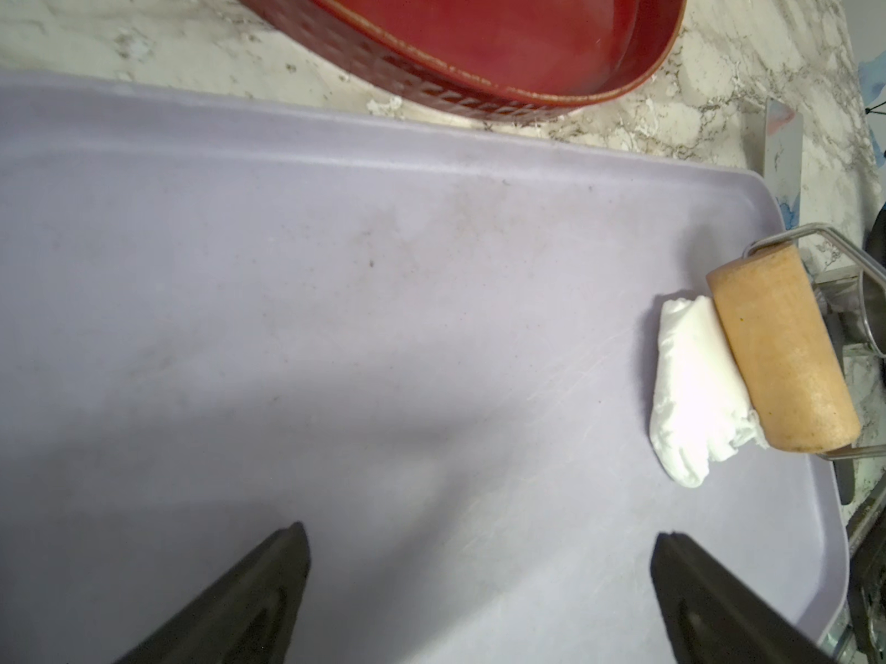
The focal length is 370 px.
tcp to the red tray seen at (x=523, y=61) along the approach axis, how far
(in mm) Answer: It's 135 millimeters.
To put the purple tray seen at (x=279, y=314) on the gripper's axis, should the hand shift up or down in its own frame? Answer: Go up.
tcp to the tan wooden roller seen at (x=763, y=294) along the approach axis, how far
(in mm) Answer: It's 94 millimeters.
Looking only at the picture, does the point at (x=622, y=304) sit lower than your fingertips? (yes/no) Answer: No.
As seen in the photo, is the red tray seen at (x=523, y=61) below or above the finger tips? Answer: The red tray seen at (x=523, y=61) appears above the finger tips in the photo.
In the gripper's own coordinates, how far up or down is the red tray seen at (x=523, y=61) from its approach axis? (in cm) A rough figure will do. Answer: The gripper should go 12 centimeters up.
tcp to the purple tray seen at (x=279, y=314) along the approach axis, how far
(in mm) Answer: It's 33 millimeters.
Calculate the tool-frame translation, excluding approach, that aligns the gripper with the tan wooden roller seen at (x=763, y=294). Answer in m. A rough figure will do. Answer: Move 0.13 meters right and 0.03 meters up.
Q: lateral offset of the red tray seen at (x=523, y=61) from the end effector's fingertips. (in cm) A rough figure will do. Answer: It's 2 centimeters right.
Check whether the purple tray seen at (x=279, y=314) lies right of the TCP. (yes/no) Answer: No.
